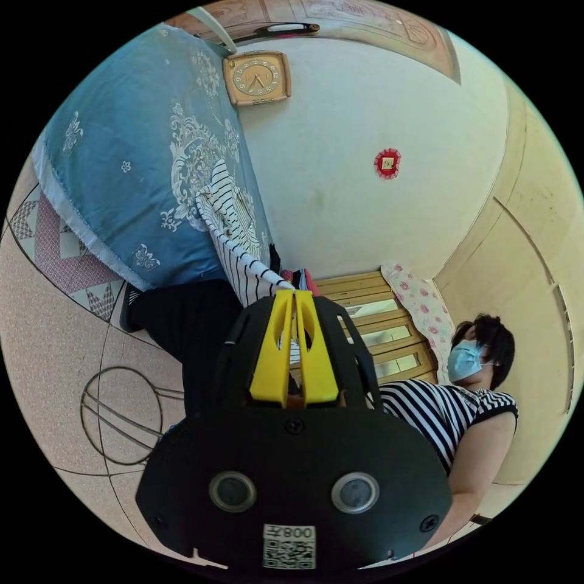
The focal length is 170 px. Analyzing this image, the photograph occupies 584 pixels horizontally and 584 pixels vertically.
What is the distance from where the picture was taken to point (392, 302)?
210.4 centimetres

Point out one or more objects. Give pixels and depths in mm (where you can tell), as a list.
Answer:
- thin wire ring (121,417)
- flowered cloth (420,302): 1960 mm
- blue bedspread (121,164)
- square clock (257,77)
- striped shirt (228,234)
- small red ornament (387,163): 1060 mm

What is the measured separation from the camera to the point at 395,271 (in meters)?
2.246

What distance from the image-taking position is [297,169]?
44.16 inches

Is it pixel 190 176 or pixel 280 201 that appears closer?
pixel 190 176

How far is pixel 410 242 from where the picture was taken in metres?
1.902

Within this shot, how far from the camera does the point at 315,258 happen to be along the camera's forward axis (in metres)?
2.057

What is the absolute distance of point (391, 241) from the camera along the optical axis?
6.184ft

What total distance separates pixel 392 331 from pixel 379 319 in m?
0.236

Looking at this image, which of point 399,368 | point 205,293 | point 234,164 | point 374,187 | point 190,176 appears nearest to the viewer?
point 190,176

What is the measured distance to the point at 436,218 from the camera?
1.532 meters

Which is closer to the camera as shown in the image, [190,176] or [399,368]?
[190,176]

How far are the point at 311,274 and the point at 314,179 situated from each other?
4.308 ft

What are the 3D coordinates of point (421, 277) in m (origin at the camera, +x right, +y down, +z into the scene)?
(2.458, -0.343, 2.716)

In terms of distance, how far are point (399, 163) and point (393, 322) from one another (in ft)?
5.914

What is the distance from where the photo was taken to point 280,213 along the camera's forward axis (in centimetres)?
147.1

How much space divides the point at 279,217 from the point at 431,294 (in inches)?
91.50

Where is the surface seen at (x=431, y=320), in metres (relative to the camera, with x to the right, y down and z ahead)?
(1.804, 0.330, 1.783)
